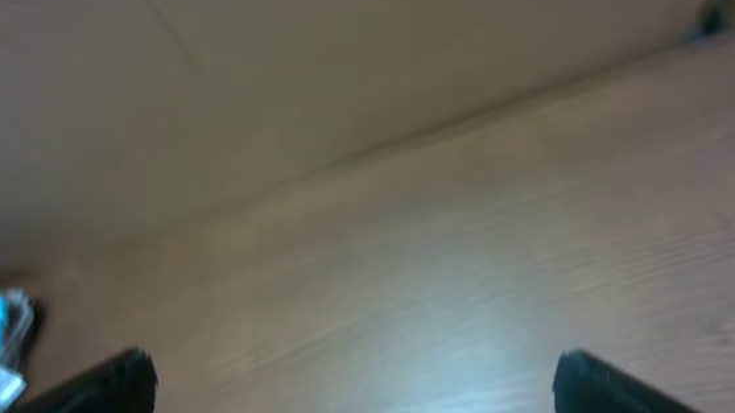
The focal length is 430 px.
How far into the scene is the spot at (239, 166), counting from the camera (inches)? Round it.
Answer: Approximately 25 inches.
Estimate the camera's range to the spot at (223, 352). Give it in inches. Round it.
Answer: Approximately 23 inches.
I want to know how far the spot at (685, 226) is from the spot at (610, 337). Give it in inches. Round it.
Answer: Approximately 7 inches.
